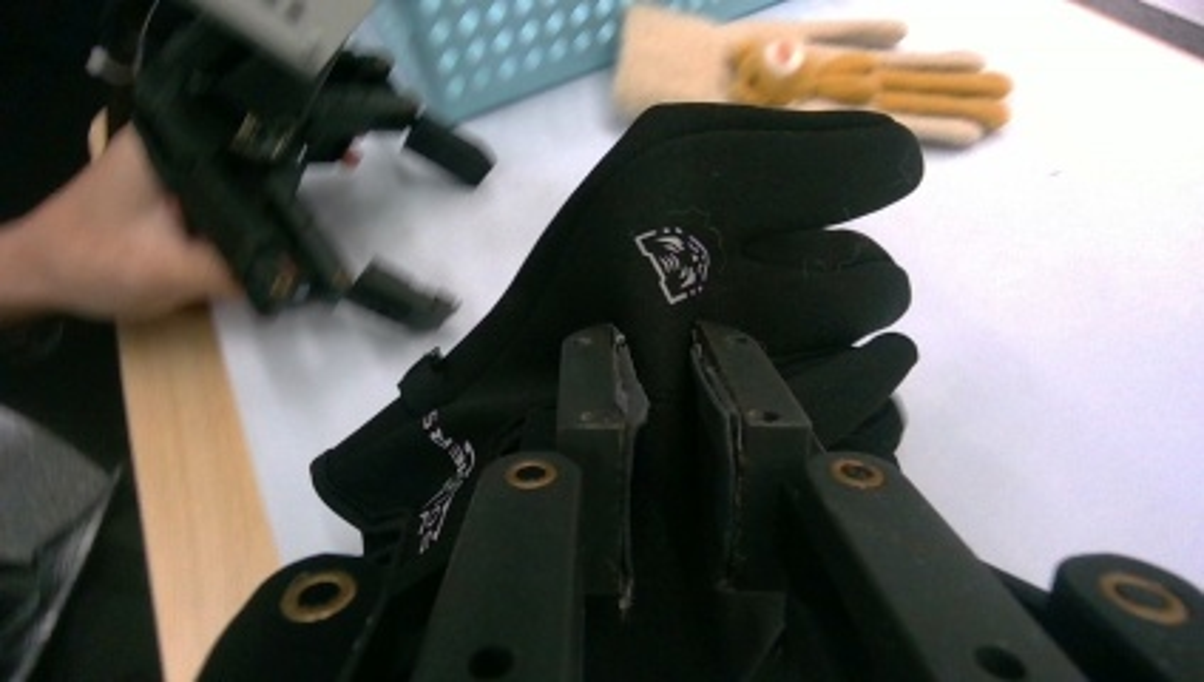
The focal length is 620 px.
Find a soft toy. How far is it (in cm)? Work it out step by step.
Pixel: (682, 52)
Edges: (619, 54), (1006, 92)
Apparent span = √((1006 − 619)² + (92 − 54)²) = 389 px
Actual span ≈ 19.6 cm
Depth = focal length × actual span / apparent span = 620 × 19.6 / 389 = 31.2 cm
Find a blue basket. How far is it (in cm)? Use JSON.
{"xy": [484, 49], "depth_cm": 31.6}
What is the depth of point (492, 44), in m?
0.32
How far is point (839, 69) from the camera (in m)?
0.31
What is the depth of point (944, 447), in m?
0.22
